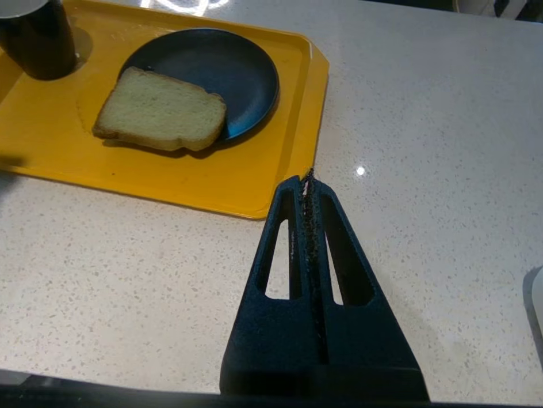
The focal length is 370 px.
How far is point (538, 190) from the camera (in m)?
0.43
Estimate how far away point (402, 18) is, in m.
0.56
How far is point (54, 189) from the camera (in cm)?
40.6
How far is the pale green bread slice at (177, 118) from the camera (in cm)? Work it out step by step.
Actual span ≈ 13.8 cm
Edges: (106, 99), (221, 130)
Apparent span = √((221 - 106)² + (130 - 99)²) = 119 px
Distance from the camera = focal length × actual span / apparent span = 370 × 13.8 / 119 = 42.9 cm
